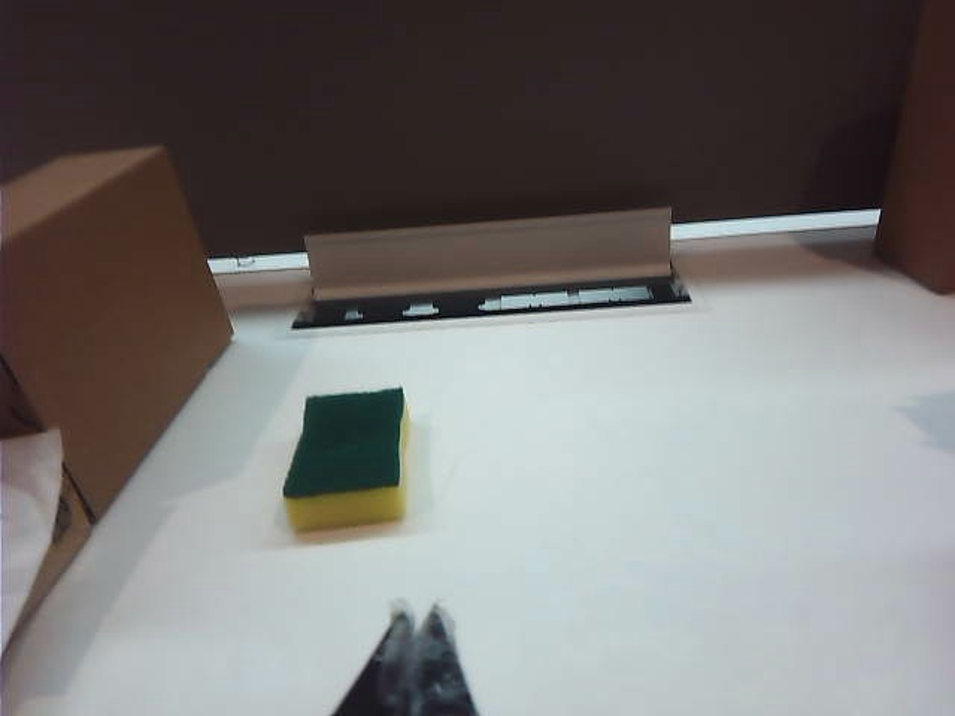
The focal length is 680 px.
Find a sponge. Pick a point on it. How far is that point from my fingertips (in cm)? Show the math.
Where the fingertips would meet: at (422, 620), depth ≈ 9.6 cm
Sponge: at (346, 476), depth ≈ 41.1 cm
Ahead = object depth - fingertip depth = 41.1 - 9.6 = 31.5 cm
Right of the fingertips ≈ -7.5 cm
Down from the fingertips ≈ 3.6 cm
Straight-line distance = √(ahead² + right² + down²) = √(31.5² + (-7.5)² + 3.6²) = 32.6 cm
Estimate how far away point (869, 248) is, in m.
0.69
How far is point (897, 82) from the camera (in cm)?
64.4
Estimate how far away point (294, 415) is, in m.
0.52
